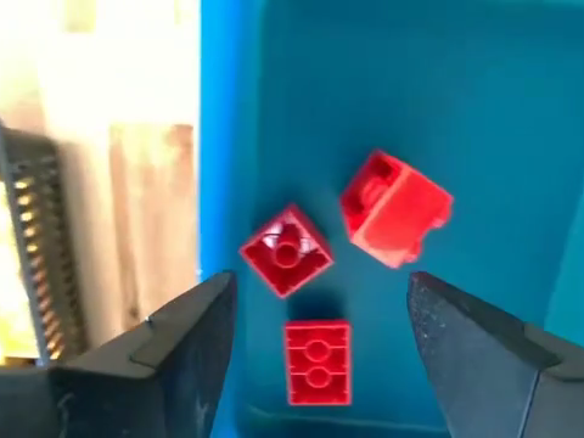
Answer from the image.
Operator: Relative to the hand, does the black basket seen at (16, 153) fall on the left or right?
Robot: left
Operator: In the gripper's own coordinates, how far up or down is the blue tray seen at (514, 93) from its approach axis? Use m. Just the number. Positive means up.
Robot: 0.050
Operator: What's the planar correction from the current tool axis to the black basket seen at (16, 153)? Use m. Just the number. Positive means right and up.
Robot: -0.122, 0.028
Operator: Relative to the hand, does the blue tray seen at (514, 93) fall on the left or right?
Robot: right
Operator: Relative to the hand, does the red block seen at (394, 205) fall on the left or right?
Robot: right
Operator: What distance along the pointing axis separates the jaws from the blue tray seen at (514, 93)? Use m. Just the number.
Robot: 0.097
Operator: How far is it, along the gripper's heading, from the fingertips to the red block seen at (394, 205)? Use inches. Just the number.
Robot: 1.2
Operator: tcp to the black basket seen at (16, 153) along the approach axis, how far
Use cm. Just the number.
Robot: 6.1
